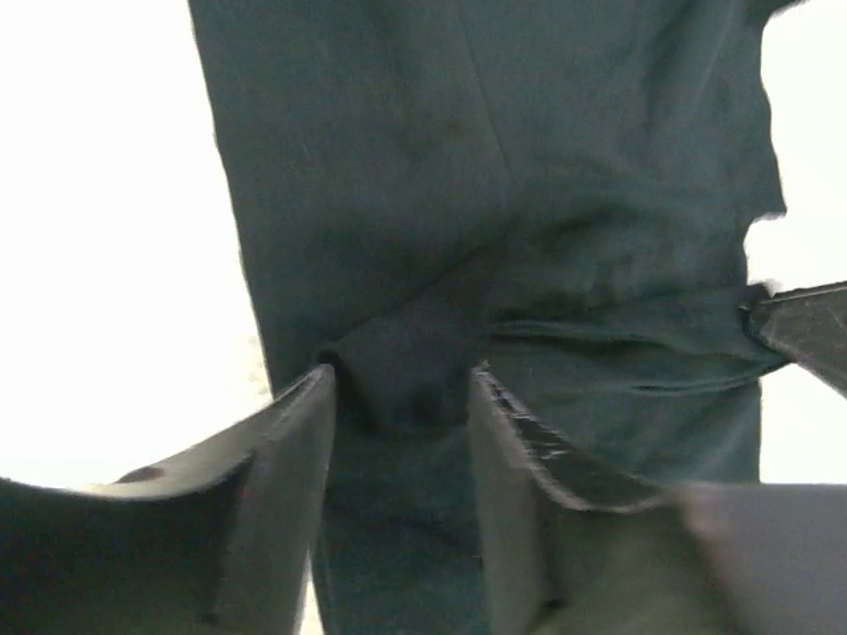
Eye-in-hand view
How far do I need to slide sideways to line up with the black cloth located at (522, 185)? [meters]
right 0.046 m
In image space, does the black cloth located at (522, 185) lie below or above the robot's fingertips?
above
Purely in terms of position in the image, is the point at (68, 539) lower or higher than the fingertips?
lower
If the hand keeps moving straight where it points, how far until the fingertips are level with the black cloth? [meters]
0.096 m
